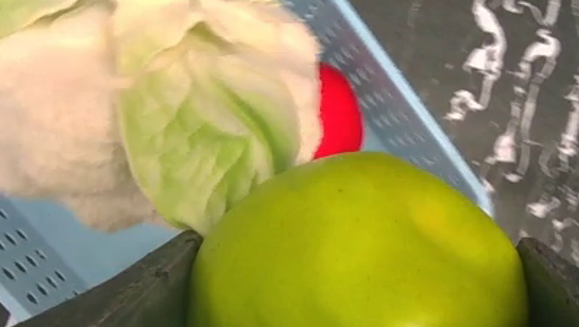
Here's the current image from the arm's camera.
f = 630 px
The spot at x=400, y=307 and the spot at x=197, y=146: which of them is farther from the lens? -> The spot at x=197, y=146
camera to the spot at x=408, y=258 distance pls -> 10.8 cm
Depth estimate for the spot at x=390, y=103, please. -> 33.6 cm
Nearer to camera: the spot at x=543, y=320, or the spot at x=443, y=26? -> The spot at x=543, y=320
